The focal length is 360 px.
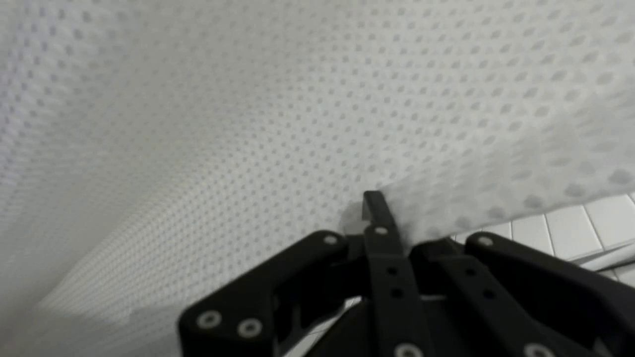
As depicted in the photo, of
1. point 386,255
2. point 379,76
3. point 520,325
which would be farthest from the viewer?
point 379,76

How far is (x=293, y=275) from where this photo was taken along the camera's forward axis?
102mm

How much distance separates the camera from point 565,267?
10.8 centimetres

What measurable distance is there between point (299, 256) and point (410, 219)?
0.06 meters

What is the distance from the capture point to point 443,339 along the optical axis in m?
0.08

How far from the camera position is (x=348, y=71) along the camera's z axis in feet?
0.63

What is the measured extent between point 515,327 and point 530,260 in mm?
42

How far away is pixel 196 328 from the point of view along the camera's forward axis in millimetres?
82

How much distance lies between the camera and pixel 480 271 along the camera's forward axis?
9.8cm

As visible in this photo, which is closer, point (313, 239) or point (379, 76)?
point (313, 239)

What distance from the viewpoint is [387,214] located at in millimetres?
143

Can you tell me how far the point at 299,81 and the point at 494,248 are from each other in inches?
5.13

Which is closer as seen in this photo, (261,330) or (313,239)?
(261,330)

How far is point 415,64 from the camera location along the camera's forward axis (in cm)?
18.2

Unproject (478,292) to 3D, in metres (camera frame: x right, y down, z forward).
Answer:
(0.039, 0.028, 0.090)

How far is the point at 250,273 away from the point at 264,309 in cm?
1.3

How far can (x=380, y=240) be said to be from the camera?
0.12 m

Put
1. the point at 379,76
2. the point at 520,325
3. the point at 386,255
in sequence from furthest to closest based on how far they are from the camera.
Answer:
the point at 379,76 > the point at 386,255 > the point at 520,325

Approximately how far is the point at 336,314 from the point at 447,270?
4.3 centimetres

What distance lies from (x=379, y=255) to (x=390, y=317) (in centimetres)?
2.9

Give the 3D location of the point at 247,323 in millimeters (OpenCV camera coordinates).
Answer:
(-17, 34, 87)

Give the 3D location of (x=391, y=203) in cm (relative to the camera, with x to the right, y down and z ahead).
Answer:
(3.3, 1.1, 16.3)

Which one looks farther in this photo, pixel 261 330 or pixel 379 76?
pixel 379 76
